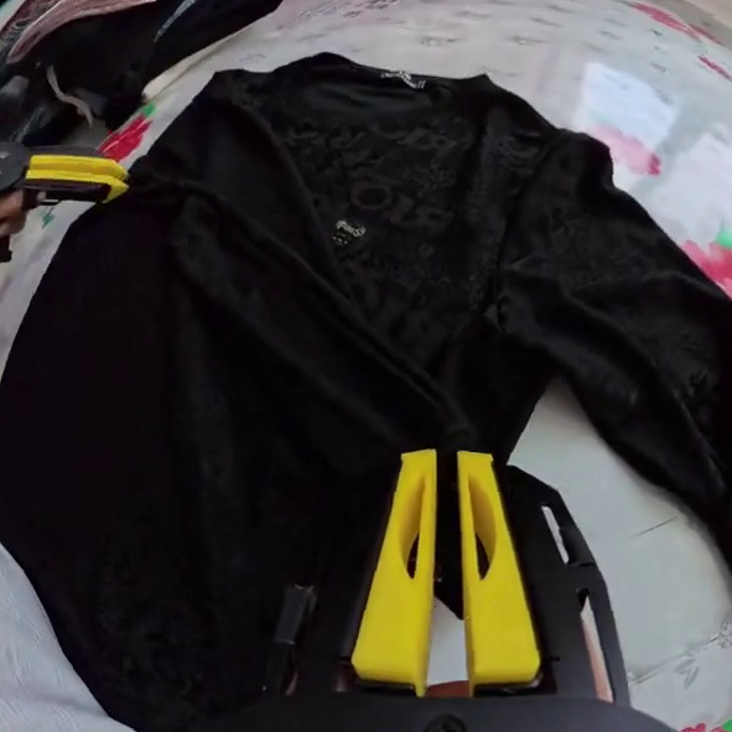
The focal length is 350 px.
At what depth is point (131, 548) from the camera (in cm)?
28.9

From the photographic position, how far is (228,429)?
0.305 metres

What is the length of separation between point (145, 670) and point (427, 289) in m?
0.499

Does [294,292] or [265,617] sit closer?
[265,617]

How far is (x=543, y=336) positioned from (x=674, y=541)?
0.233 metres

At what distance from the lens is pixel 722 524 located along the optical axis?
7.46 inches

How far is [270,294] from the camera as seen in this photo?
334 millimetres

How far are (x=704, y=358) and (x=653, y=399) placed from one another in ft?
0.330

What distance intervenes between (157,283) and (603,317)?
45.5 centimetres

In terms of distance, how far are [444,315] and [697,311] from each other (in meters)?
0.277

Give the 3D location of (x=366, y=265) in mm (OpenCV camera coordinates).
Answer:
(-2, -96, 333)

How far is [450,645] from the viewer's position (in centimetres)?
21.8

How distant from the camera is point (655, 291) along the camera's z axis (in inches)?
10.94

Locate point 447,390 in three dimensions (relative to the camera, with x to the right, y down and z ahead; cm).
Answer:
(6.5, 1.8, 27.2)

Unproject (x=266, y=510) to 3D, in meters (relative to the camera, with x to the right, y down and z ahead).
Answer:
(-0.091, 0.122, 0.283)

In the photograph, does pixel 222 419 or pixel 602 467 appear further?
pixel 222 419

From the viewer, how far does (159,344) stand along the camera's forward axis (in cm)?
34.3

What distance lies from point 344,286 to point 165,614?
36.9 centimetres

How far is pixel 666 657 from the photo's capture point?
167 mm

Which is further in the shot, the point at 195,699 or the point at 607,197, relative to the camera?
the point at 607,197

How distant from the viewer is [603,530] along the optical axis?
0.740 ft
